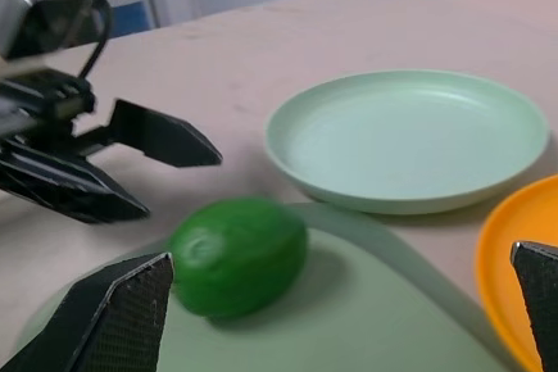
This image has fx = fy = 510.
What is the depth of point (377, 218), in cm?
30.5
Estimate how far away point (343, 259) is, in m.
0.280
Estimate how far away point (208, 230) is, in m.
0.228
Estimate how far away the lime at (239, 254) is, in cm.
24.2
